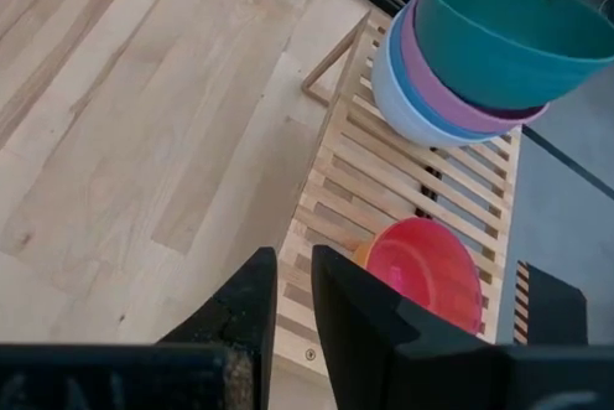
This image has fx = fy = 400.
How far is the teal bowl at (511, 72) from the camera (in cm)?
28.2
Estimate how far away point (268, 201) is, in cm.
54.1
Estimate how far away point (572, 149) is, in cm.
230.0
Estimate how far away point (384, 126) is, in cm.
42.5
